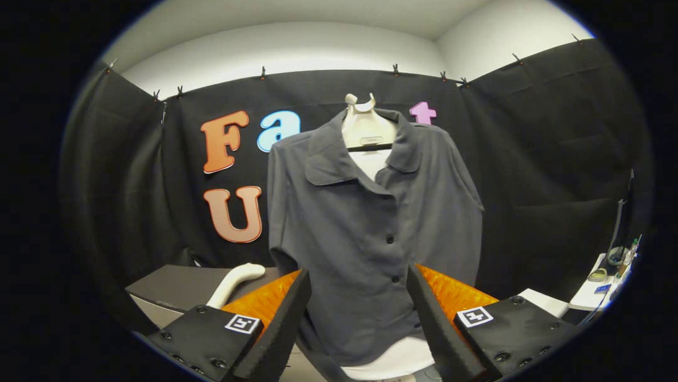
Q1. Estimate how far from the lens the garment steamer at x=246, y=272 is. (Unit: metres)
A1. 0.513 metres.

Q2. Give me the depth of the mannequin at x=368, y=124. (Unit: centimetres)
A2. 41.8 centimetres.

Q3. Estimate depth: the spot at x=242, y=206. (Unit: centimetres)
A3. 98.1 centimetres.

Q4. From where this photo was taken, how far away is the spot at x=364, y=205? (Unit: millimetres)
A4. 374 millimetres.

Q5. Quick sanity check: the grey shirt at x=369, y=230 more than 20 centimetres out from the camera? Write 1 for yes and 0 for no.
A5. 1

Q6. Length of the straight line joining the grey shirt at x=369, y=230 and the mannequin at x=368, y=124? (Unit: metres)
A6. 0.254 metres.

